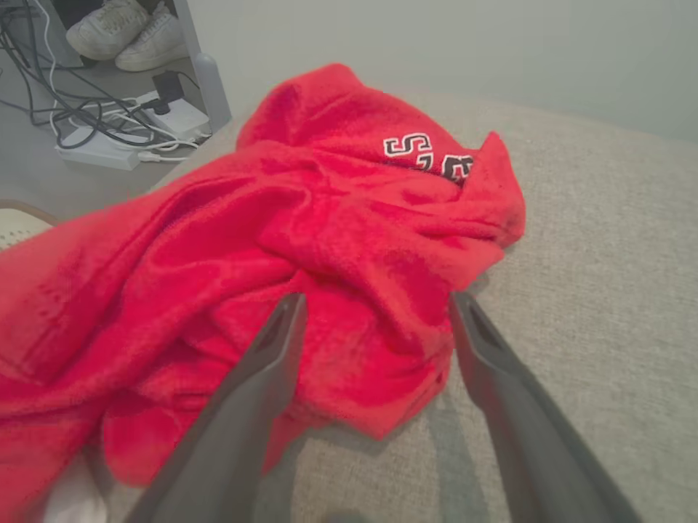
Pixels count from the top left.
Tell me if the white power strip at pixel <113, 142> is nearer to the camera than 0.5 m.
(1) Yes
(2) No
2

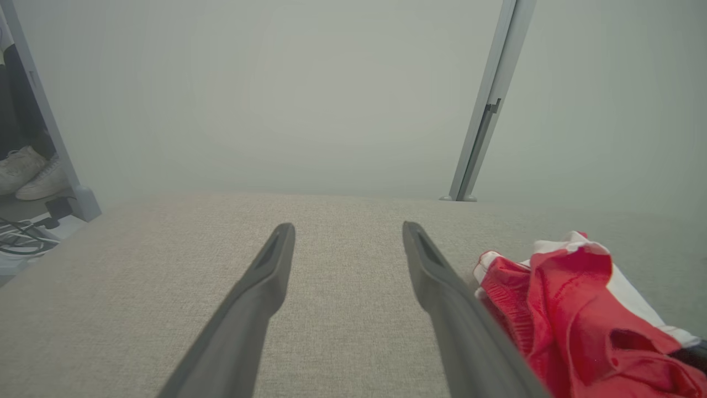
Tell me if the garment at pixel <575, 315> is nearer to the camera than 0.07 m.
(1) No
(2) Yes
1

